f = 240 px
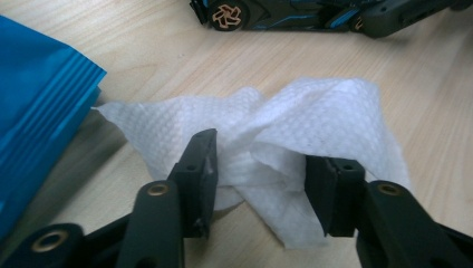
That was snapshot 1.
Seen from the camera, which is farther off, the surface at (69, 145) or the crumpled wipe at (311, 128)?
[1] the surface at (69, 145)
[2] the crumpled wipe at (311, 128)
1
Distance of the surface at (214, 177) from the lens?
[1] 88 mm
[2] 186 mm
1
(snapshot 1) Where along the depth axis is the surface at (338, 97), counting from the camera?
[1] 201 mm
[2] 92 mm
2
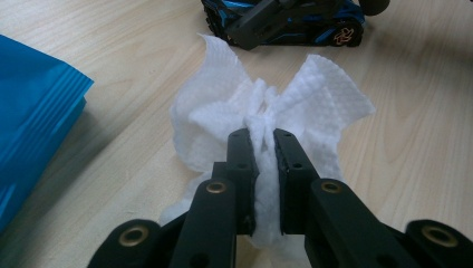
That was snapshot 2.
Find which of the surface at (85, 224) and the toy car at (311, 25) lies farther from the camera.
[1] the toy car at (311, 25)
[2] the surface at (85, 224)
1
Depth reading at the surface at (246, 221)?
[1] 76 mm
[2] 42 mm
1
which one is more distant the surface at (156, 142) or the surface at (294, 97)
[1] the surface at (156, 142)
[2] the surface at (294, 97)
1
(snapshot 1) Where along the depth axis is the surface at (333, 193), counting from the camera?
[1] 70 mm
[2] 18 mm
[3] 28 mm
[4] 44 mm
1
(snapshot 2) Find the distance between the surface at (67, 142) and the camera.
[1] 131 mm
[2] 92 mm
1
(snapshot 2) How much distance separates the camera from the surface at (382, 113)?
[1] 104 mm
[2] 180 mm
2
